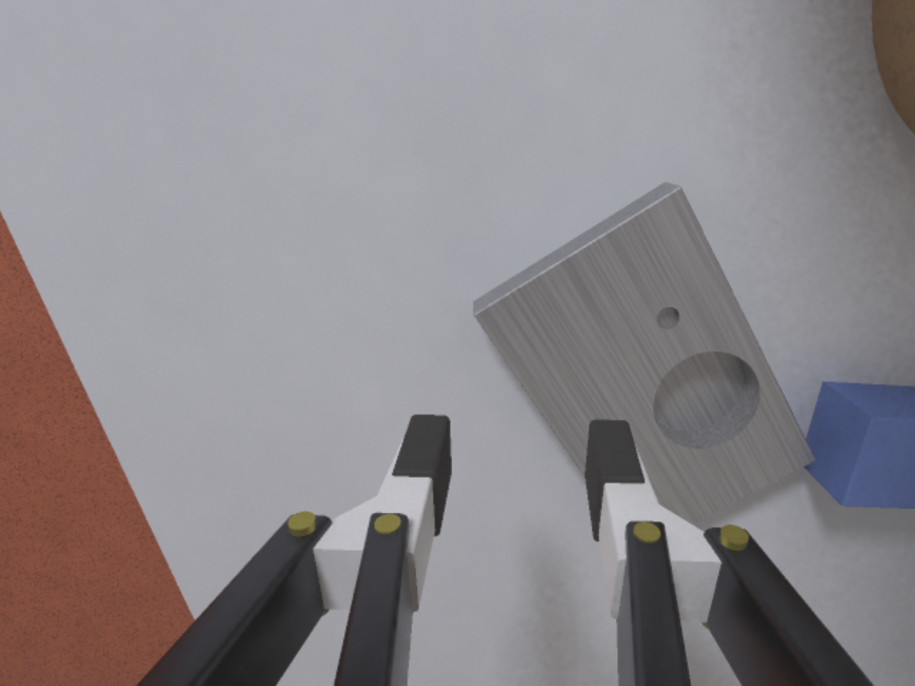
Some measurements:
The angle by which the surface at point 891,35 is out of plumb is 6°.
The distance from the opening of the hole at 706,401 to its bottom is 1.4 cm.
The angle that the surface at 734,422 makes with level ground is 90°.
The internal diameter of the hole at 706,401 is 4.0 cm.
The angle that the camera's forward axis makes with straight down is 20°.
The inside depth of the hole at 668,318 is 0.5 cm.
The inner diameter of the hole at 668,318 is 0.8 cm.
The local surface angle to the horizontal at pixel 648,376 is 0°.
